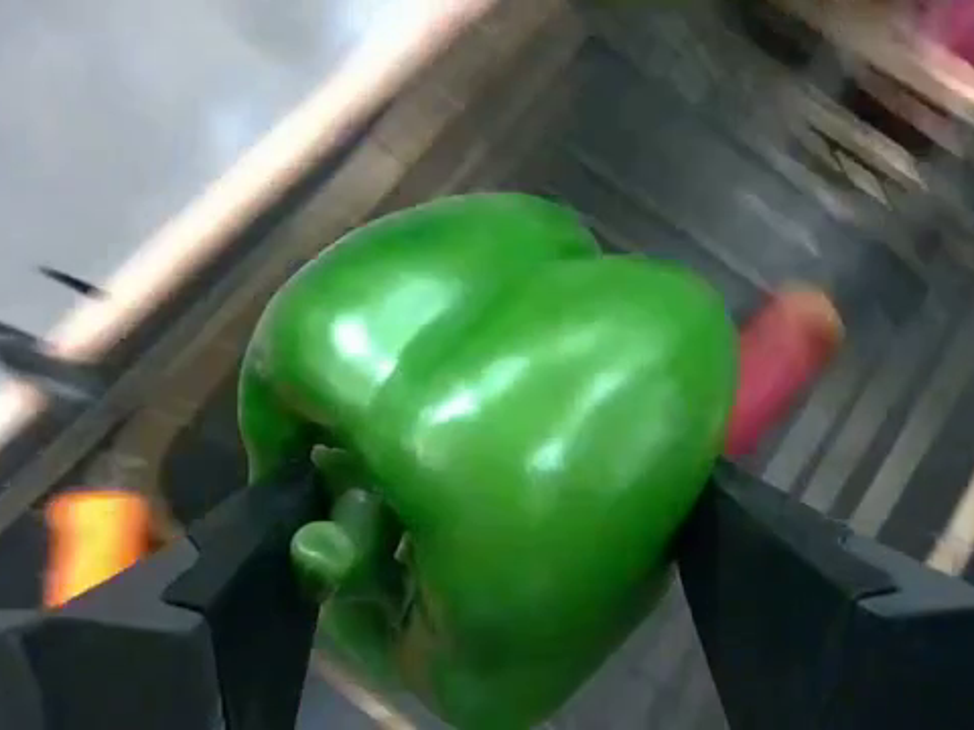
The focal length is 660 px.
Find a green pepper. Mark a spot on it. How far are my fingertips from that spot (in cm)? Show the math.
Where the fingertips would meet: pixel (497, 485), depth ≈ 11.0 cm
Green pepper: pixel (494, 366), depth ≈ 8.0 cm
Forward = object depth - fingertip depth = 8.0 - 11.0 = -3.0 cm
Right of the fingertips ≈ -0.3 cm
Down from the fingertips ≈ -2.0 cm
Distance = sqrt(forward^2 + right^2 + down^2) = sqrt((-3.0)^2 + (-0.3)^2 + (-2.0)^2) = 3.6 cm
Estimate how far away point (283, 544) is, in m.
0.081
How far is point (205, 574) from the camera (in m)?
0.066
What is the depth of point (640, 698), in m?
0.298
